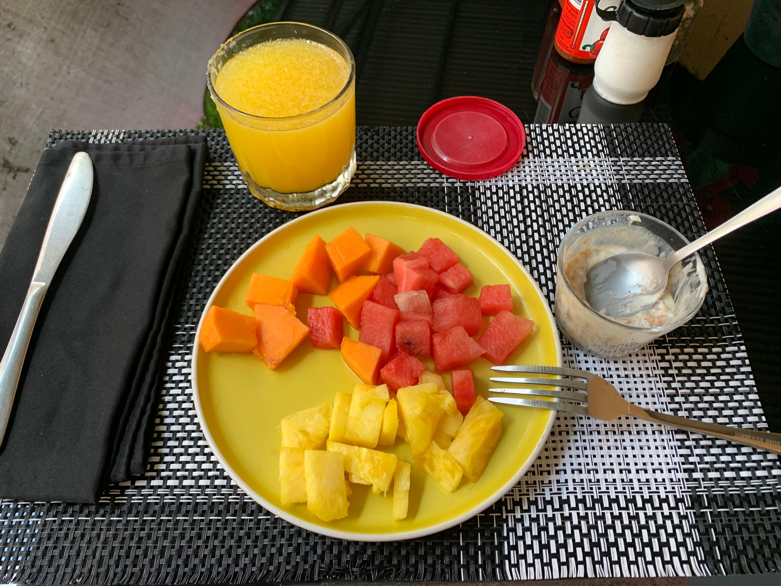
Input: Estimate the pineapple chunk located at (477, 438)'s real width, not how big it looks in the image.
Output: 21 mm.
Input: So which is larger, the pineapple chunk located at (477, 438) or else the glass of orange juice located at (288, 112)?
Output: The glass of orange juice.
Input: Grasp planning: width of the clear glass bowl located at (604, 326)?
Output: 88 mm.
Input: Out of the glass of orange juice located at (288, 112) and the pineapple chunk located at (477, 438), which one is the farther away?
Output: The glass of orange juice.
